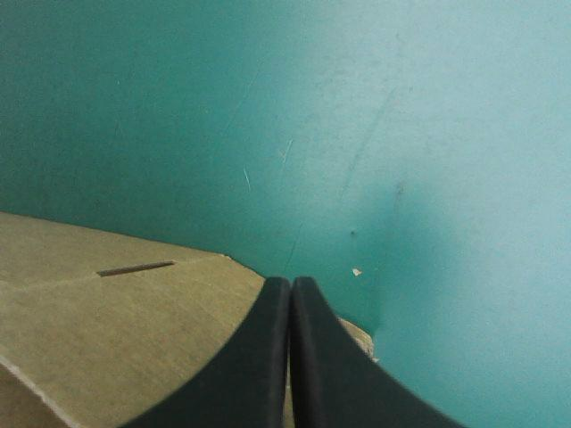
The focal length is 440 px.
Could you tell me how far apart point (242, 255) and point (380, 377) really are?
8.5 in
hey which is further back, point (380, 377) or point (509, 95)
point (509, 95)
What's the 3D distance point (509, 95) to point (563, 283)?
4.2 in
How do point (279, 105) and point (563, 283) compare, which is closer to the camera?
point (563, 283)
